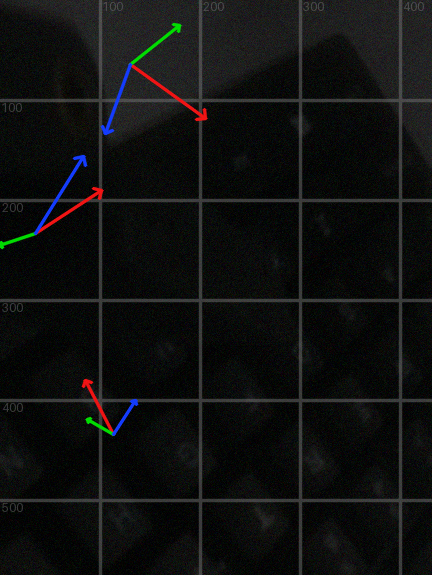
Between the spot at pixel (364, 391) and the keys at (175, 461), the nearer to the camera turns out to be the keys at (175, 461).
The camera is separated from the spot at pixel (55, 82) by 7.0 cm.
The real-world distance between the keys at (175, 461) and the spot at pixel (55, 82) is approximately 9.4 cm.
